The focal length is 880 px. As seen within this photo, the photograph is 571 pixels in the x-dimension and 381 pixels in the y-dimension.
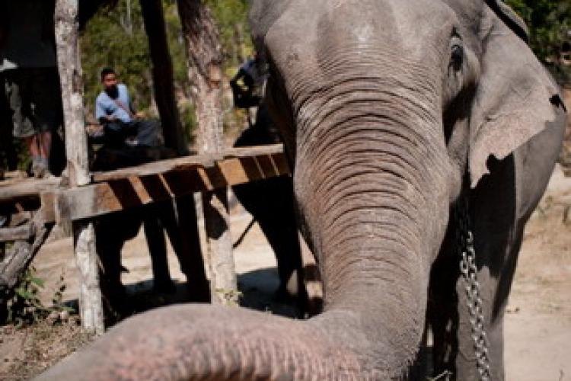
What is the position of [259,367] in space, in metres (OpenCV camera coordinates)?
(-0.04, 0.30, 1.50)

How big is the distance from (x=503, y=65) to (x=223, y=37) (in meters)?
20.1

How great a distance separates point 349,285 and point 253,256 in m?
8.05

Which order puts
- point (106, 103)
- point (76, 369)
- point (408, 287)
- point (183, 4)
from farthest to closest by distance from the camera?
point (106, 103)
point (183, 4)
point (408, 287)
point (76, 369)

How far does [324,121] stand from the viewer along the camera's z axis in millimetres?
2662

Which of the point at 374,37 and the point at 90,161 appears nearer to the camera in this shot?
the point at 374,37

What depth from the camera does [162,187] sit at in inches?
219

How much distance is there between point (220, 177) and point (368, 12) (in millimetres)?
3154

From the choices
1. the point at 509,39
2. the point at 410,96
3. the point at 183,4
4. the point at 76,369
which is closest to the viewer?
the point at 76,369

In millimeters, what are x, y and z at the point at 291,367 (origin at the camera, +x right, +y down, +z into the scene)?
(10, 314, 1564)

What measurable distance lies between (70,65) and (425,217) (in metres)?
3.12

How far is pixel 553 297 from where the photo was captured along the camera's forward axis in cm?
754

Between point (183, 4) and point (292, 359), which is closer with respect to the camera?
point (292, 359)

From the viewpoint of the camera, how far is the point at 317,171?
8.59 ft

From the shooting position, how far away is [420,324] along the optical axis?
2.24m

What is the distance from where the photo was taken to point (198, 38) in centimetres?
599

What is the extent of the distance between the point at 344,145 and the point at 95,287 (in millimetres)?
2974

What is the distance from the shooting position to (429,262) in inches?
99.1

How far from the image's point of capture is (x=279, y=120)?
343 centimetres

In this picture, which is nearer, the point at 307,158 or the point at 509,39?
the point at 307,158

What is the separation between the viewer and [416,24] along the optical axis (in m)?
2.84

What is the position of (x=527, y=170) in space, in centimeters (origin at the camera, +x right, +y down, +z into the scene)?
(119, -10, 430)

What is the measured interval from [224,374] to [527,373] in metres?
4.57
